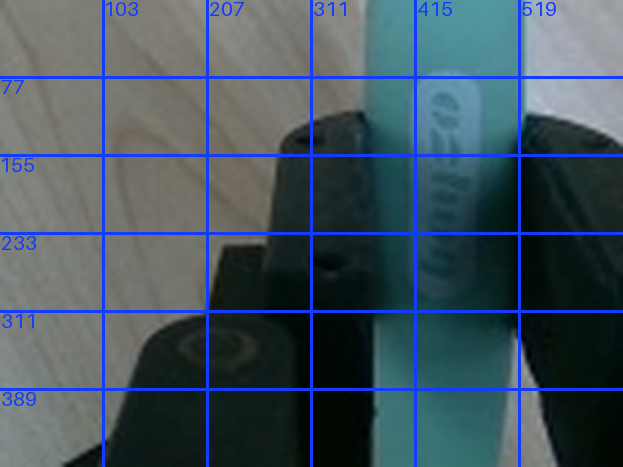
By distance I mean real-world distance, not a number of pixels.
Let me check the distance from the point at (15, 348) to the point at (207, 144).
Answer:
Approximately 4.7 centimetres
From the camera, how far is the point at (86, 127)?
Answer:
Approximately 16.0 centimetres
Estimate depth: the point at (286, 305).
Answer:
Approximately 7.7 centimetres
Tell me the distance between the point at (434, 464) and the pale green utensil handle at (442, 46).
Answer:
Approximately 5.3 centimetres
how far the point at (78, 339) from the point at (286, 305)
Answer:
Approximately 9.6 centimetres
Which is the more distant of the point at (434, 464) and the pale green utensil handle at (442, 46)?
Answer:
The point at (434, 464)
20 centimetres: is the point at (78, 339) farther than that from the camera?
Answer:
No
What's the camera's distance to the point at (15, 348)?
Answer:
Approximately 16.6 centimetres
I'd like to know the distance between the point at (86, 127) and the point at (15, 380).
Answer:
Approximately 4.4 centimetres
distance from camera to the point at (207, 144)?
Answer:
Approximately 16.1 centimetres
